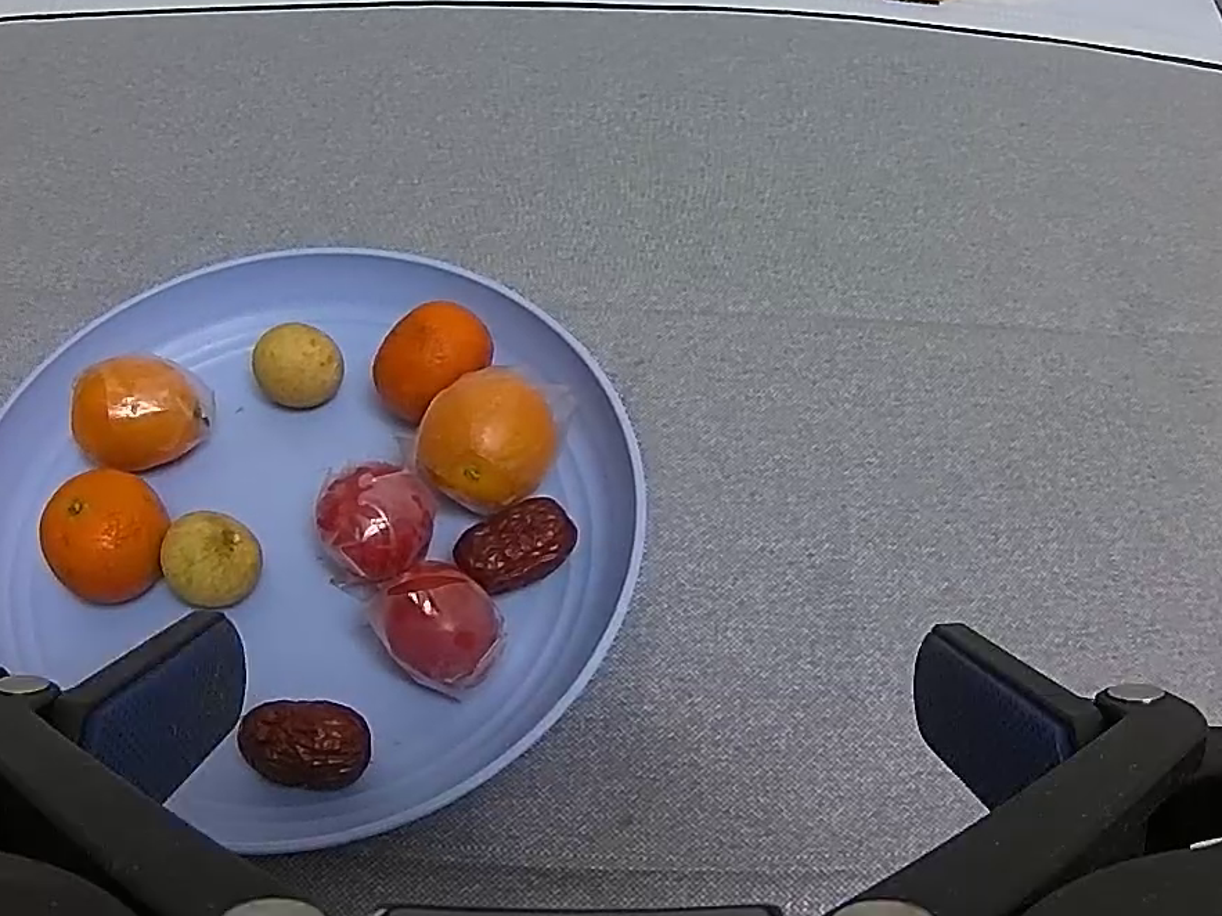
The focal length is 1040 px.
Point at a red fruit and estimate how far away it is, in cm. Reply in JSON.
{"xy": [378, 508], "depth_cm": 26.2}
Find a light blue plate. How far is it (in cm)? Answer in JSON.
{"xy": [309, 645], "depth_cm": 26.1}
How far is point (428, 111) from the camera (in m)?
0.43
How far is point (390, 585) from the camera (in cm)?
24.9
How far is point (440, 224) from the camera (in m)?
0.38
